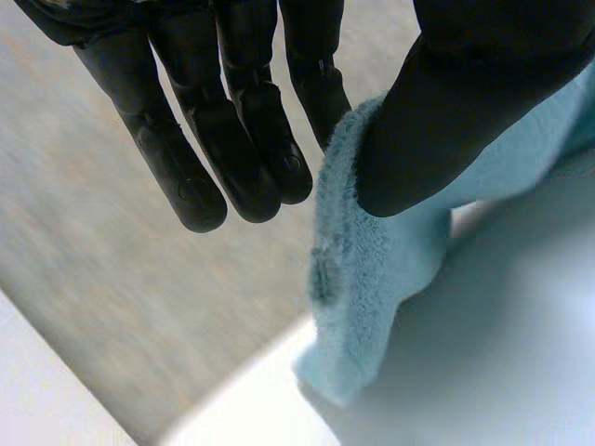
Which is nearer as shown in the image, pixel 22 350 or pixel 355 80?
pixel 22 350

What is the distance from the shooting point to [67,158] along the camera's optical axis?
1.792 ft

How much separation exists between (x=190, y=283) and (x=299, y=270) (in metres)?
0.181

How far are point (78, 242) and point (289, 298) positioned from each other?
340 mm

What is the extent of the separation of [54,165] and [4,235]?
0.402 ft

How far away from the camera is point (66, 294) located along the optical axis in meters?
0.544

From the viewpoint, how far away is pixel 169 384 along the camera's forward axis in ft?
1.884

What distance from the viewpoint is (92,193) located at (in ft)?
1.816

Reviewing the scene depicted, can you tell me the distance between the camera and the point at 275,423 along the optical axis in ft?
1.367

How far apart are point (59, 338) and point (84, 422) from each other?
13.6 centimetres

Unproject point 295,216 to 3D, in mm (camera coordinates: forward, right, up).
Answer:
(626, -6, 17)

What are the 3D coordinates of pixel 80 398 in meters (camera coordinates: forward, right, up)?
(0.498, -0.300, -0.238)

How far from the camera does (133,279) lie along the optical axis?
56.5 cm

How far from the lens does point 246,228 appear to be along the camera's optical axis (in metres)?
0.606

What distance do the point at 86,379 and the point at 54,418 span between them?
12.4 centimetres

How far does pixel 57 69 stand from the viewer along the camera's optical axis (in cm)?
54.5

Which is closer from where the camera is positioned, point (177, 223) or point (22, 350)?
point (22, 350)

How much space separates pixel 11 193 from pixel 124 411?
0.367 metres

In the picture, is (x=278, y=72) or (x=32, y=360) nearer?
(x=32, y=360)

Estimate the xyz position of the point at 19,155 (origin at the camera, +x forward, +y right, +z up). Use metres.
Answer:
(0.532, -0.410, 0.104)

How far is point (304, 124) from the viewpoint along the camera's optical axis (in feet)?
2.077
